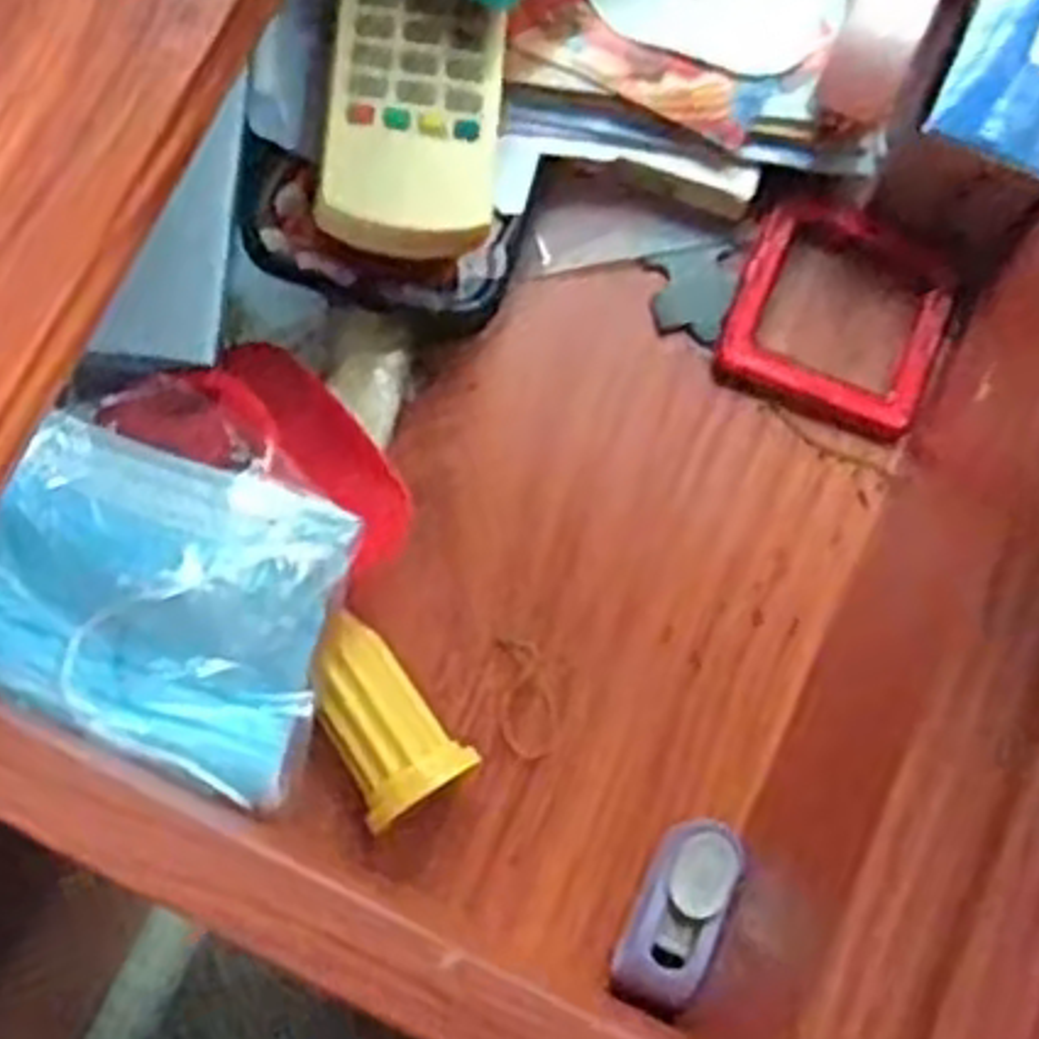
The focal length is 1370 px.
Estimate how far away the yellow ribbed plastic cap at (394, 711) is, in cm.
38.5
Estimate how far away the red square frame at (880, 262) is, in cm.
41.8
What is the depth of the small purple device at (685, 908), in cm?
37.6
